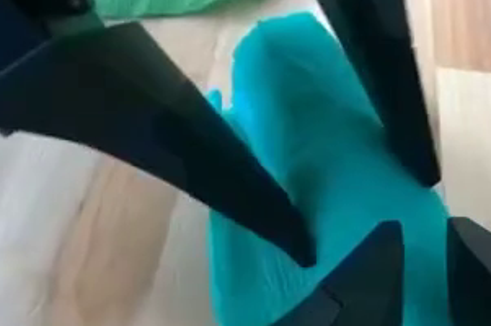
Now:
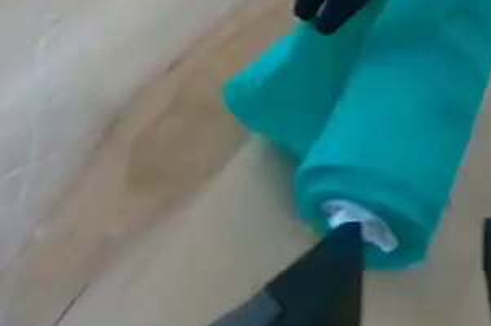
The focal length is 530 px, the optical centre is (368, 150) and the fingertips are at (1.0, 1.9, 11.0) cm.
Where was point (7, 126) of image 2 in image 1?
out of view
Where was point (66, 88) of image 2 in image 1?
[3, 276]
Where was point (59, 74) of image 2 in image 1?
out of view
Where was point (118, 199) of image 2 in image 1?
out of view
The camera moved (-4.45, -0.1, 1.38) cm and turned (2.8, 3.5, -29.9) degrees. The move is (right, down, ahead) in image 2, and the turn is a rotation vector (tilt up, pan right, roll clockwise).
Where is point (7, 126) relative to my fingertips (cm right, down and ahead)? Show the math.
Match in image 1: out of view, so can't triangulate
Estimated depth ≈ 11.5 cm
Right of the camera = (x − centre x) × depth ÷ focal length = (7 − 368) × 11.5 ÷ 530 = -7.8 cm
Down from the camera = (y − centre y) × depth ÷ focal length = (126 − 150) × 11.5 ÷ 530 = -0.5 cm
Offset = (right, down, depth) − fingertips = (-7.8, -0.5, 11.5) − (1.0, 1.9, 11.0) = (-8.8, -2.4, 0.5) cm
Between the fingers? no
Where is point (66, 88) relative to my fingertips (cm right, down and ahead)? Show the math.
Match in image 1: (3, 276)
Lens distortion: small
With the camera's turn undone = (3, 276) rotated by (-2.8, -3.5, 29.9) degrees = (-69, 90)
Shift in x = -69 − 66 = -135 px
Pixels from centre = -69 − 368 = -437 px
Depth = (focal length × move right − pixels from centre × move ahead) ÷ shift = (530 × (-4.45) − (-437) × 1.38) ÷ (-135) = (-2358.5 − (-603.06)) ÷ (-135) = -1755.44 ÷ (-135) = 13.0 cm
Right of the camera = (x − centre x) × depth ÷ focal length = (66 − 368) × 13.0 ÷ 530 = -7.4 cm
Down from the camera = (y − centre y) × depth ÷ focal length = (88 − 150) × 13.0 ÷ 530 = -1.5 cm
Offset = (right, down, depth) − fingertips = (-7.4, -1.5, 13.0) − (1.0, 1.9, 11.0) = (-8.4, -3.4, 2.0) cm
Between the fingers? no
